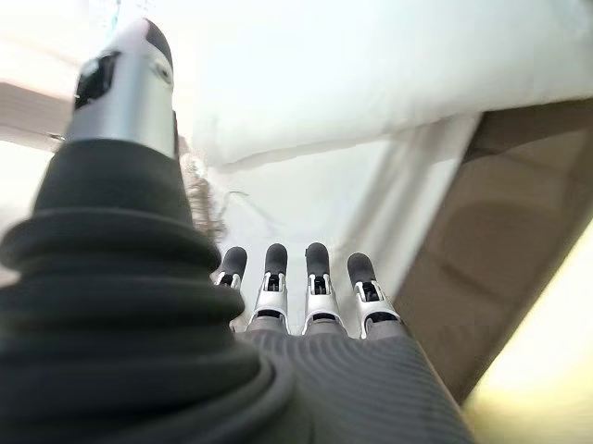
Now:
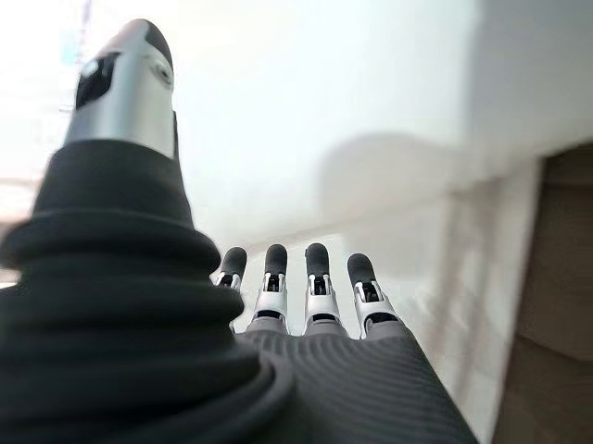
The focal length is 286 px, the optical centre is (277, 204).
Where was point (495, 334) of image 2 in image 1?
[403, 244]
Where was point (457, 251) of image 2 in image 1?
[391, 181]
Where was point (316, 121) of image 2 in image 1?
[324, 64]
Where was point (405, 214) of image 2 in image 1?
[366, 148]
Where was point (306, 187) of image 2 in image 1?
[305, 115]
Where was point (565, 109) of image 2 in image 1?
[479, 89]
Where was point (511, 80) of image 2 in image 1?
[449, 60]
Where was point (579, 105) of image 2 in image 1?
[489, 88]
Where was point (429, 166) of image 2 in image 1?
[386, 114]
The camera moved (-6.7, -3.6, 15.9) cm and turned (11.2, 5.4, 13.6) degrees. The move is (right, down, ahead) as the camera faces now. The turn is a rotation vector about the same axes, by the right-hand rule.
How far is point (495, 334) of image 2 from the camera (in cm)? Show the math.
Match in image 1: (403, 244)
Lens distortion: too large to triangulate
Depth ≈ 36.4 cm
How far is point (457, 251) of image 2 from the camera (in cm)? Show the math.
Match in image 1: (391, 181)
Lens distortion: small
Corrected for the turn = (391, 181) rotated by (-11.2, -5.4, -13.6) degrees = (359, 214)
Shift in x = 359 - 457 = -98 px
Pixels from centre = 359 - 277 = 82 px
Depth = (focal length × move right - pixels from centre × move ahead) / shift = (286 × (-6.7) - 82 × 15.9) / (-98) = (-1916.2 - 1303.8) / (-98) = -3220 / (-98) = 32.9 cm
